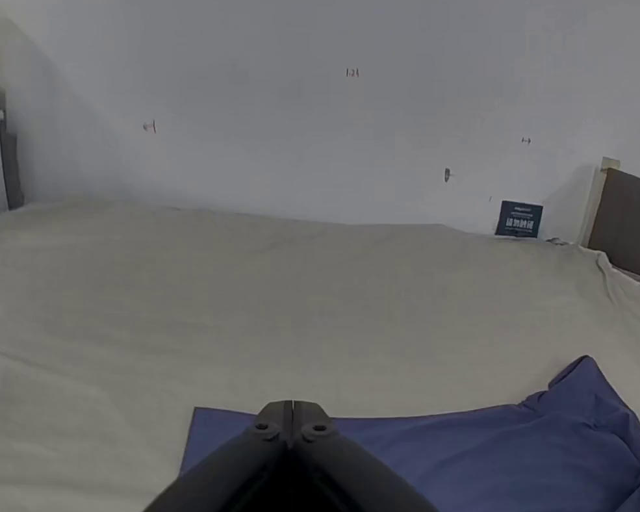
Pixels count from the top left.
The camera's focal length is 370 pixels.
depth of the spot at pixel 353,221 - 119 centimeters
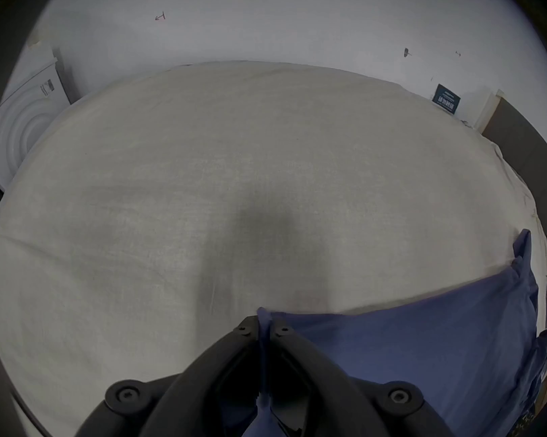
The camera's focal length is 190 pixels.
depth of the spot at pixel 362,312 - 11 centimeters
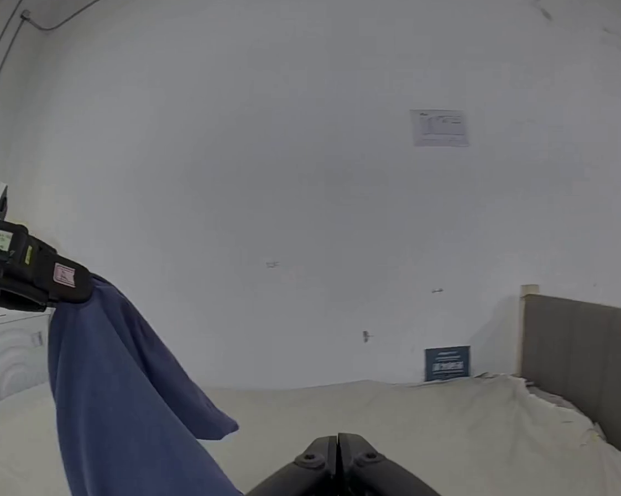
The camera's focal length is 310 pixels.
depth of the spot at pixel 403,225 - 111 centimeters
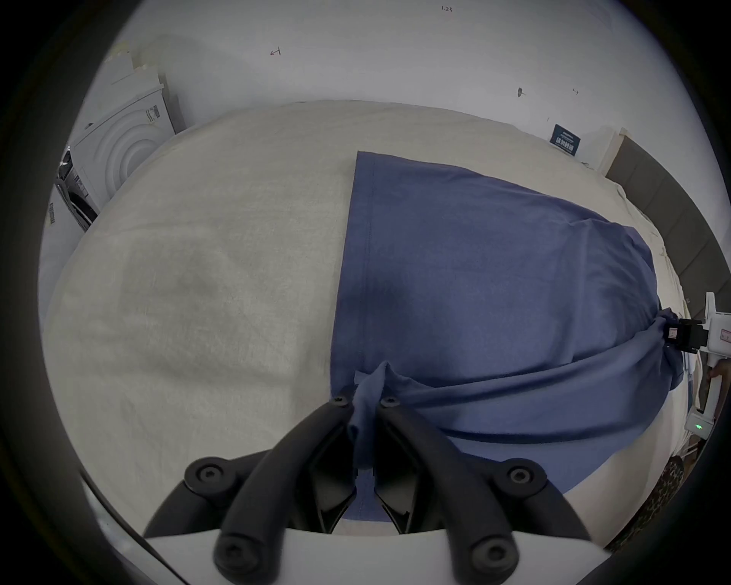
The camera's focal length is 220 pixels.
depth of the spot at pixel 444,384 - 12 centimeters
